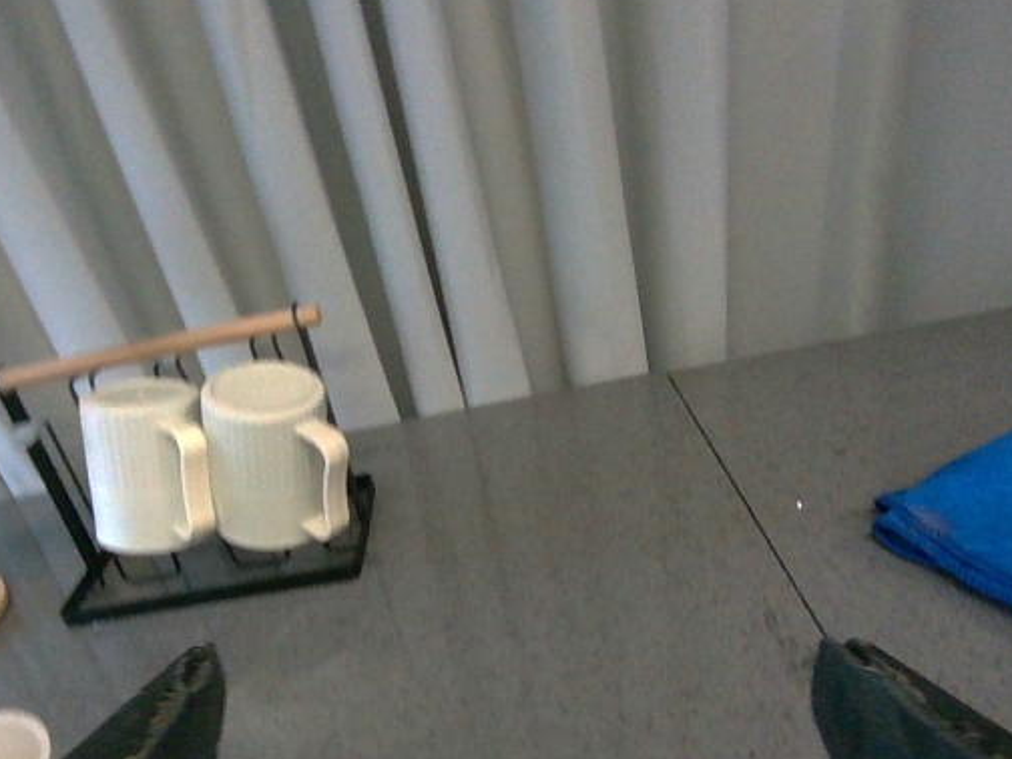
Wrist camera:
> which way does the blue cloth at 984,521 need to move to get to the cup? left or right?
left
> Is the cup more than 200 millimetres in width? Answer yes or no.
no
